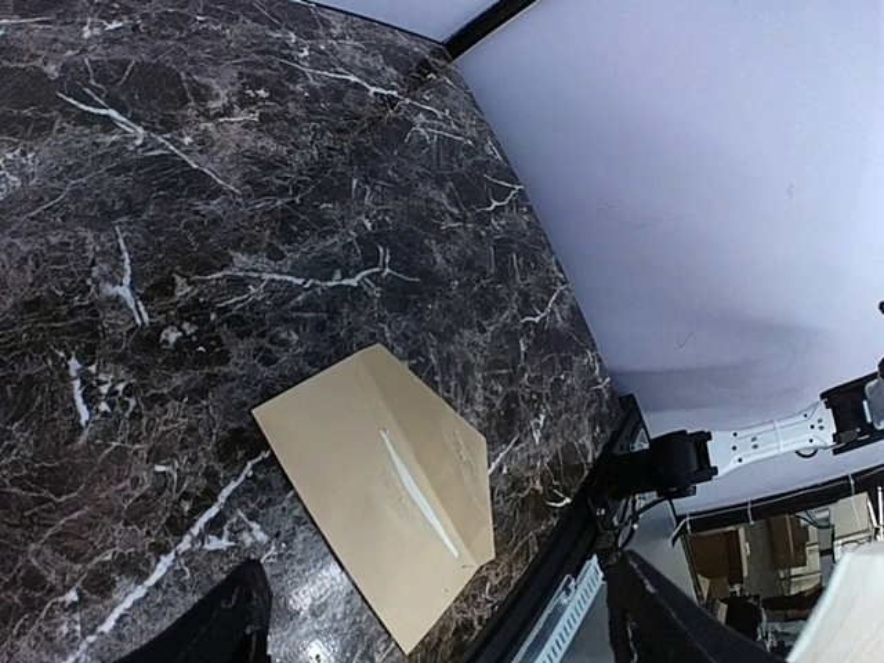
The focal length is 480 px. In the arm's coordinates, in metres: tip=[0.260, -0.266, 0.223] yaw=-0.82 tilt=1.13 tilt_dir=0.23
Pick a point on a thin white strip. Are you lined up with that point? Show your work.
Thin white strip: at (406, 477)
Spot straight below the gripper: (171, 553)
Offset right in the picture: about 0.176 m
Offset up in the picture: about 0.075 m
Picture right, in the arm's axes = (cos(yaw), sin(yaw)) = (cos(-0.82), sin(-0.82)) = (0.682, -0.731)
Picture up, in the arm's axes = (-sin(yaw), cos(yaw)) = (0.731, 0.682)
Move = offset right * picture right + offset up * picture up = 0.176 * (0.682, -0.731) + 0.075 * (0.731, 0.682) = (0.175, -0.078) m
New position = tip + move = (0.260, -0.266) + (0.175, -0.078) = (0.435, -0.344) m
Distance to move = sqrt(0.175^2 + (-0.078)^2) = 0.192 m
Lined up (within 0.02 m)? 0.192 >= 0.02, so no
